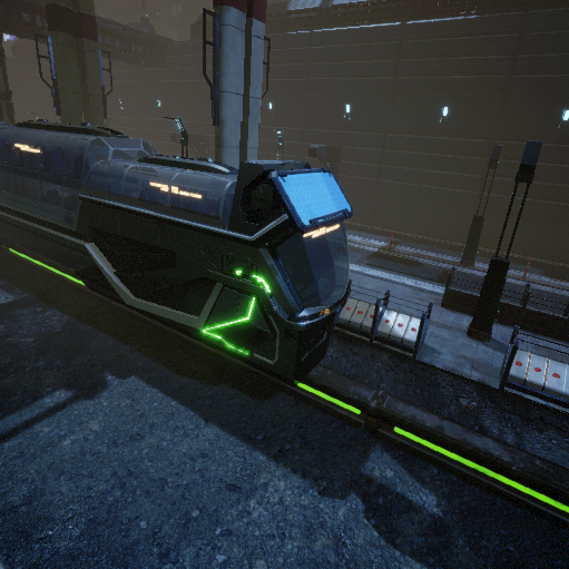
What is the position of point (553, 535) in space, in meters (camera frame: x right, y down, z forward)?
(4.84, 4.47, 6.67)

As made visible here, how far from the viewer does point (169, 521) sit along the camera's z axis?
6.38 m

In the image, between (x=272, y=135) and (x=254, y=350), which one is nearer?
(x=254, y=350)

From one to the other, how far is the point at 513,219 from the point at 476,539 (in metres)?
18.3

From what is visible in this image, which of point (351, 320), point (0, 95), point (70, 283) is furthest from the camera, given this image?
point (0, 95)

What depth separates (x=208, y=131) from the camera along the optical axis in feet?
95.5

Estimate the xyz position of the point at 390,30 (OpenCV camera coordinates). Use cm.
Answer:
(617, -1483, 1991)

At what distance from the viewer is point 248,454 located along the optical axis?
25.4 ft

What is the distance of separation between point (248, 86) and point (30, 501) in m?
13.2

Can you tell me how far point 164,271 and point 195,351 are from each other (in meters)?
3.08

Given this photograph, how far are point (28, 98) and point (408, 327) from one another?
53572mm

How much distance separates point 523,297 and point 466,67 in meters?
14.0

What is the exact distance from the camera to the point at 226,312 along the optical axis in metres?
8.84

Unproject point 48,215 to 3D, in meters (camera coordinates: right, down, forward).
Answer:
(-7.52, -2.22, 11.25)

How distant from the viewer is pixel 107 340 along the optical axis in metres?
11.2

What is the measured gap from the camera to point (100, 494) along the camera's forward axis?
22.0 feet

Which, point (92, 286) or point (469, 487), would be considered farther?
point (92, 286)

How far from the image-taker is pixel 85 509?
6.46m

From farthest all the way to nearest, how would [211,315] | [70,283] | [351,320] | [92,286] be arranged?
1. [70,283]
2. [92,286]
3. [351,320]
4. [211,315]

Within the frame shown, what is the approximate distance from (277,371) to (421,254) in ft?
42.3

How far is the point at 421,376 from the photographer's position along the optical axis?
31.0ft

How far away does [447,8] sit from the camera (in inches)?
730

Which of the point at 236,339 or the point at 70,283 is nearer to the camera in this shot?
the point at 236,339
